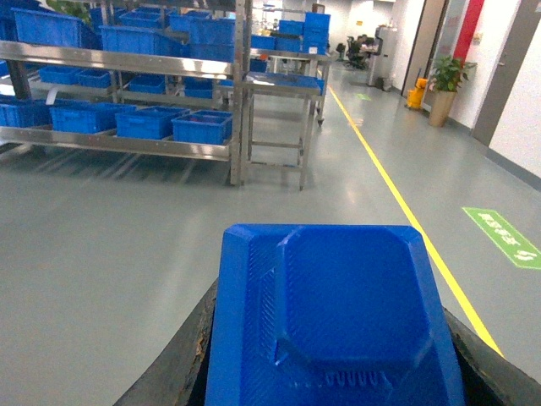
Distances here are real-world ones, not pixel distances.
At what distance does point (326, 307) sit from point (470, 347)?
1.29 inches

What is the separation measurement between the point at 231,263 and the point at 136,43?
7.833ft

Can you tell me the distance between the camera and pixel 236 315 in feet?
0.223

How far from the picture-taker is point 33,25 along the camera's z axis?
196.3 centimetres

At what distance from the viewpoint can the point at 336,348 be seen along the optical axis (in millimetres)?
63

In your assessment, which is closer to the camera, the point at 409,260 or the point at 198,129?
the point at 409,260

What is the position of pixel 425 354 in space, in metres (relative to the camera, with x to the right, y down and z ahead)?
(0.029, 0.029, 0.068)

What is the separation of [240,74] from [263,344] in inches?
91.41

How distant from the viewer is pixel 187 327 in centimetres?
7.2

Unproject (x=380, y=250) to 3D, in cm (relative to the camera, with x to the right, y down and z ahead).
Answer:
(2.1, 0.8, 7.2)

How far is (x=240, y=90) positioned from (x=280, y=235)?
2.328 metres

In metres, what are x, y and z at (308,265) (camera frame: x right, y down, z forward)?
(0.006, 0.011, 0.069)

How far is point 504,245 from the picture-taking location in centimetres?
217.7

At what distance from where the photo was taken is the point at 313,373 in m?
0.062

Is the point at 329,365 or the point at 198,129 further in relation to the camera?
the point at 198,129

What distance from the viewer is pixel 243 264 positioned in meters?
0.072

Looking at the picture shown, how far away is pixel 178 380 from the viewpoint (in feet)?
0.200

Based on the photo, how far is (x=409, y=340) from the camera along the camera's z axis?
0.215 ft

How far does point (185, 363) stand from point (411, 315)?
4.5 cm
